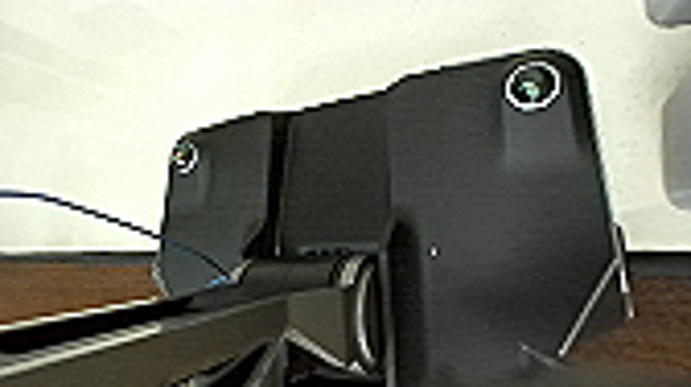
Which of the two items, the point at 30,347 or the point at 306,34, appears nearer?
the point at 30,347

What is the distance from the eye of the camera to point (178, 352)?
0.210 metres

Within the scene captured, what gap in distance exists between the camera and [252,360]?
28.6 centimetres

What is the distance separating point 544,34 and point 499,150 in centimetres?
39.3

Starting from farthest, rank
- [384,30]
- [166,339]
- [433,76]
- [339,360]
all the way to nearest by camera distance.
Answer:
[384,30], [433,76], [339,360], [166,339]

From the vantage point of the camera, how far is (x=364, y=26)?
83.7 centimetres

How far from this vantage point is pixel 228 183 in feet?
1.949

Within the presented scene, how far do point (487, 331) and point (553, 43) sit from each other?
54.4cm

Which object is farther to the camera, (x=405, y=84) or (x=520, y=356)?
(x=405, y=84)

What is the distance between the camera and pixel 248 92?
95.2cm

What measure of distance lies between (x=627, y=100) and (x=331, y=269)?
57.0 cm

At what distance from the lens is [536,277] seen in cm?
38.3

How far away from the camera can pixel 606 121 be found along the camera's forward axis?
61.2 cm

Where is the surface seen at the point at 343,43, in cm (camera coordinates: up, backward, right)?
(34.5, -85.3, -0.3)

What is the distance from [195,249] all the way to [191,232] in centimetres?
3.3

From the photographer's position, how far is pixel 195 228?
606 mm

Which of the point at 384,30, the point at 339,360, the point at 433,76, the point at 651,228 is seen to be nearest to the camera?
the point at 339,360

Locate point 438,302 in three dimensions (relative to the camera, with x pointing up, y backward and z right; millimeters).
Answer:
(-121, -410, 103)

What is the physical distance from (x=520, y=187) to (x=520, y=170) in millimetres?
18

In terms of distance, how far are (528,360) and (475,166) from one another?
217 mm

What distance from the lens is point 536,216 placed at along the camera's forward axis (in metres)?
0.395

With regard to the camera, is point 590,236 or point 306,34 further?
point 306,34

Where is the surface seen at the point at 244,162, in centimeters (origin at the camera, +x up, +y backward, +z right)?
(4.8, -58.6, -15.7)
